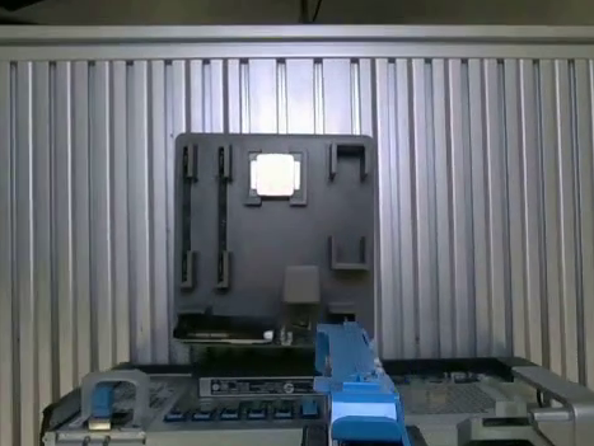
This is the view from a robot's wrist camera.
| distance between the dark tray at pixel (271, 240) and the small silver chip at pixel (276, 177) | 2.6 inches |
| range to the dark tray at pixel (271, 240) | 20.4 inches |
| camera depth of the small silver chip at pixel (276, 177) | 20.1 inches |
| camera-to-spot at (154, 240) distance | 20.8 inches |
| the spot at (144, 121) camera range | 21.2 inches |
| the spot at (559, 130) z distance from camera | 21.2 inches |
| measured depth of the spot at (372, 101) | 21.2 inches |
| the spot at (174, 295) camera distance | 20.2 inches |
